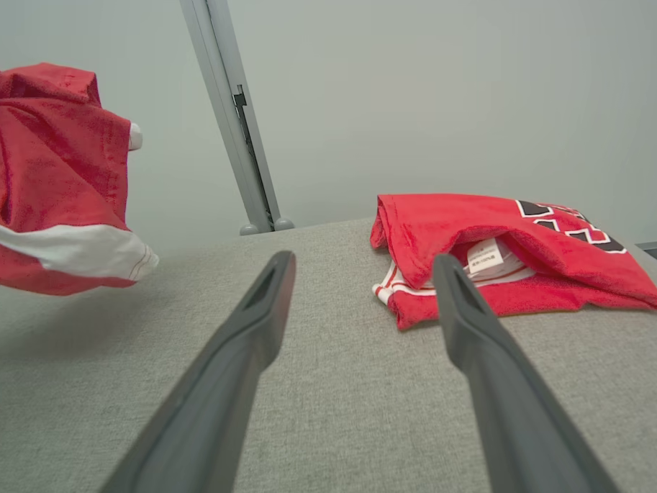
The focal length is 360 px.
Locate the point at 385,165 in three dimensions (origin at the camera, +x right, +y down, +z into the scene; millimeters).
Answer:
(109, -156, 666)

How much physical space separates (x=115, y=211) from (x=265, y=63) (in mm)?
424

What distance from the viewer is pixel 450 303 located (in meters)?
0.086

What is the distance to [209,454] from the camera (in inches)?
2.28

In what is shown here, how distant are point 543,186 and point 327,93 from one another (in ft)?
1.545

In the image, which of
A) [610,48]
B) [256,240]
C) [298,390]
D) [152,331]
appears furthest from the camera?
[610,48]

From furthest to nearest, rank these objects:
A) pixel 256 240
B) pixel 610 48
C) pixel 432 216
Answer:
1. pixel 610 48
2. pixel 256 240
3. pixel 432 216

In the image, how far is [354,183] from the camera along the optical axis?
0.687m

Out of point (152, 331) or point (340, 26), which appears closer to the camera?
point (152, 331)

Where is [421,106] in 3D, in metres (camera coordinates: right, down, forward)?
(0.165, -0.250, 0.607)

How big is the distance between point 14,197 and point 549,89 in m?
0.728

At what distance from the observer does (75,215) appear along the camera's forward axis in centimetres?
23.4

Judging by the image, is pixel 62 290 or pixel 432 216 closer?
pixel 62 290

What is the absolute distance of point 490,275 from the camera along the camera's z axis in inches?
10.05

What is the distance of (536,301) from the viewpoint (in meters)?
0.240

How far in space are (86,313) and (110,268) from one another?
5.29 inches

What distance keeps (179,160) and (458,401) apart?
637 mm

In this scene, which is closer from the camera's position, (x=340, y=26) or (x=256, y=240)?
(x=256, y=240)

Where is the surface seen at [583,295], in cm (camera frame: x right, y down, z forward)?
(18.4, 3.6, 23.3)

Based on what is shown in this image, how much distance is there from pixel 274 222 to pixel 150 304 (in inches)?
16.65

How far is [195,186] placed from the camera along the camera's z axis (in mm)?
696

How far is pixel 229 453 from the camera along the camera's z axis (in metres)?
0.064

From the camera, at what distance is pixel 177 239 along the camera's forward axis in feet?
2.470
